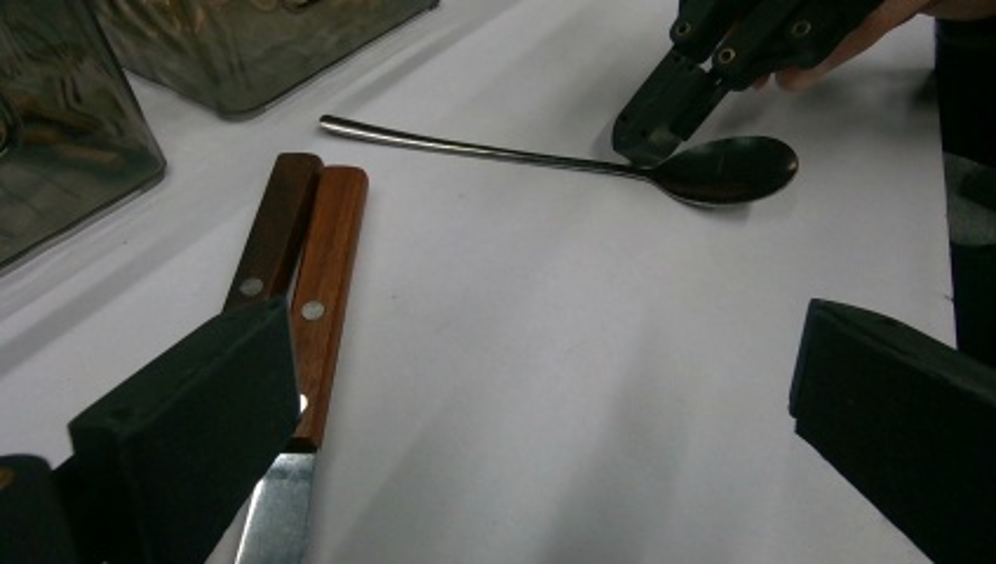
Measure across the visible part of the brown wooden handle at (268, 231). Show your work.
Real size: about 1.6 cm
Edge pixels: (251, 226), (300, 243)
Apparent size = sqrt((300 - 251)^2 + (243 - 226)^2) = 52 px
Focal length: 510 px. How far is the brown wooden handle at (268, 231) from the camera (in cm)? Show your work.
Depth = focal length * real size / apparent size = 510 * 1.6 / 52 = 15.7 cm
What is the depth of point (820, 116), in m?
0.256
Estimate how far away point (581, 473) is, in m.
0.131
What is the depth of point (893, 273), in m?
0.190
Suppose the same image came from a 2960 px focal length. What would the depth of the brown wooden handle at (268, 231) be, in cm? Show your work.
Depth = focal length * real size / apparent size = 2960 * 1.6 / 52 = 91.1 cm
